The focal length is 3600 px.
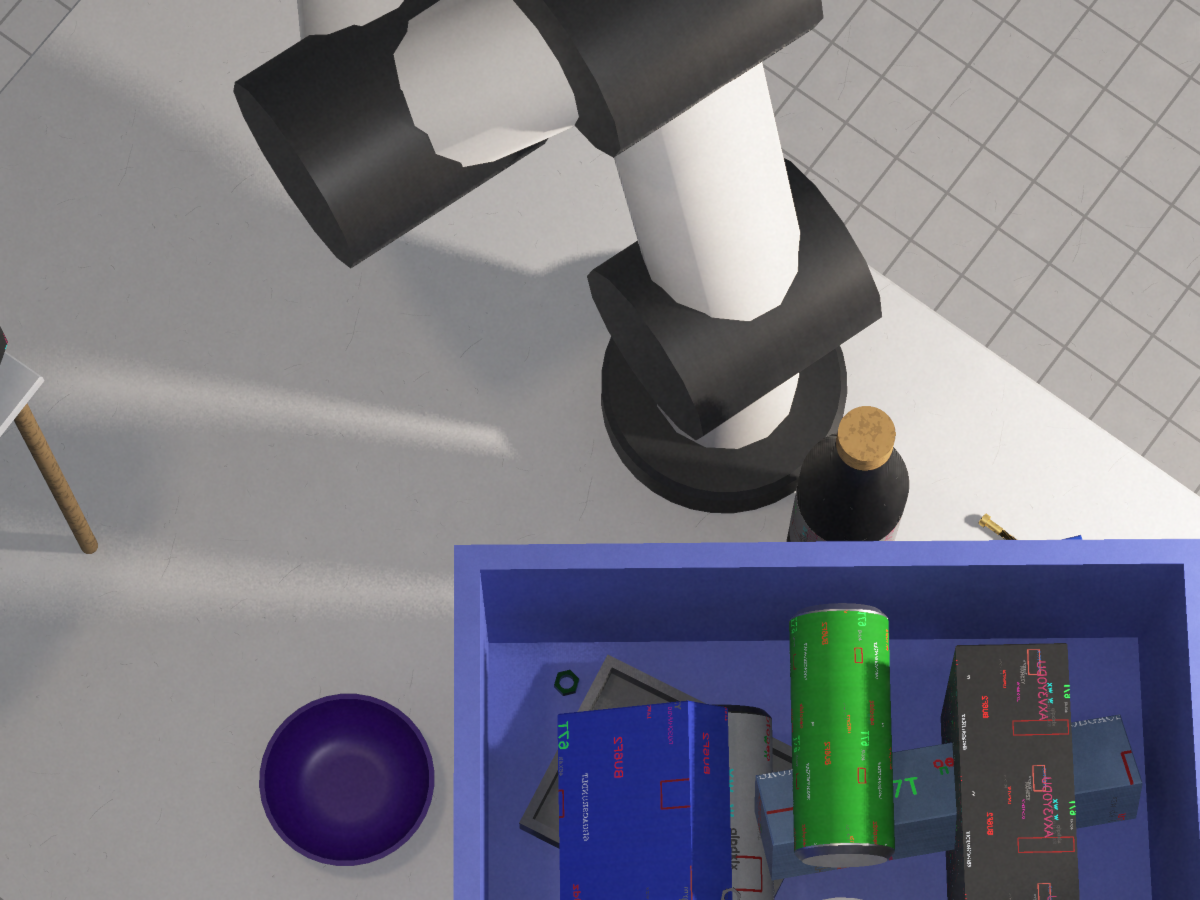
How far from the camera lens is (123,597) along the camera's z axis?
207.5 cm

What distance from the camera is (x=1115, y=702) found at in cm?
205.6

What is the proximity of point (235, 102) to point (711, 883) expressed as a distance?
1.894 feet

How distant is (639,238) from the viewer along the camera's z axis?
6.083ft

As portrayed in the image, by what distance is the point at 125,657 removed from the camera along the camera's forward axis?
206.5cm

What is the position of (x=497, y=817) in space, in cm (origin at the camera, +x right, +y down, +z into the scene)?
(-5.8, 20.8, 203.6)

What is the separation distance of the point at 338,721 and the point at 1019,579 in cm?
39.8

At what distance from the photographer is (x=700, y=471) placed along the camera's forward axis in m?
2.06

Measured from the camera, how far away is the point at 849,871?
6.653 feet

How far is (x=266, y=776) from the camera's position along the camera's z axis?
2.02 m

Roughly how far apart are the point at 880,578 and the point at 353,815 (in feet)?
1.11

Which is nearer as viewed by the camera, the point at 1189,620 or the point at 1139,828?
the point at 1189,620

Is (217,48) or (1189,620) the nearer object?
(1189,620)

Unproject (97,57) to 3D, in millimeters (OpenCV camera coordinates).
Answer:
(-303, -237, 2171)

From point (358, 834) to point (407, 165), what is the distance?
45.6 cm

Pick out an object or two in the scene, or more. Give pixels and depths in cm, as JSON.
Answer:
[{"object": "bolt", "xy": [995, 527], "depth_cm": 208.2}, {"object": "bottle", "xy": [852, 483], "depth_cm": 190.0}]

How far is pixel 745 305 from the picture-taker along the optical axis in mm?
1870

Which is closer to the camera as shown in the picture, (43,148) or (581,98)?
(581,98)
